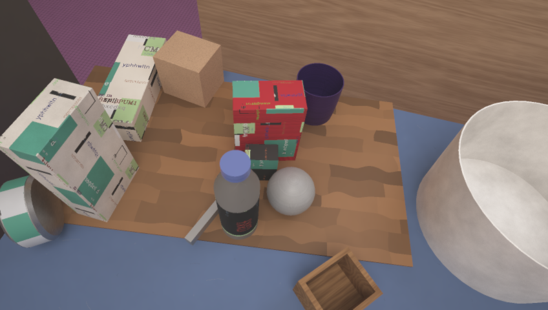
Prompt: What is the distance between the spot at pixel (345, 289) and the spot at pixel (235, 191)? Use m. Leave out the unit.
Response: 0.203

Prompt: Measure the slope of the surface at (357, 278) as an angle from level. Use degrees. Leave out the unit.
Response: 90

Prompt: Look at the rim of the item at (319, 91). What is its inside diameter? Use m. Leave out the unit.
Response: 0.072

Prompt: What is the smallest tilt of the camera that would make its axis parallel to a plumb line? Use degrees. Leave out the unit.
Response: 32

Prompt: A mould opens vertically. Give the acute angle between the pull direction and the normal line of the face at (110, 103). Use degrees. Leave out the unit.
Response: 0

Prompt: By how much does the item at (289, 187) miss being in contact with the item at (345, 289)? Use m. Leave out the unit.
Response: 0.070

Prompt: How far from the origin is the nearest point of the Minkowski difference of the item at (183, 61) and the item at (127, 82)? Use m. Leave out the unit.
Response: 0.009

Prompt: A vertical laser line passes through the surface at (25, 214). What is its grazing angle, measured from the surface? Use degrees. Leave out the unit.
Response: 55

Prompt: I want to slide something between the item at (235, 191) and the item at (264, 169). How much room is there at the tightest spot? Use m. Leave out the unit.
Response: 0.040

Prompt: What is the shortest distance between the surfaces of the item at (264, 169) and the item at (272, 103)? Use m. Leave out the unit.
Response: 0.006

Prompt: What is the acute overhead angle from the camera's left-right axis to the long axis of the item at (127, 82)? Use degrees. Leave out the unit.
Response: 86

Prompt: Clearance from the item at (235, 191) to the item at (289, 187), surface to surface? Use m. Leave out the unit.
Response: 0.018

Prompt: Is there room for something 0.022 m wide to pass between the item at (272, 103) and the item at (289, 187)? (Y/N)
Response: Y

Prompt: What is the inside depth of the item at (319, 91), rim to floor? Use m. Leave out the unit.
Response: 0.068

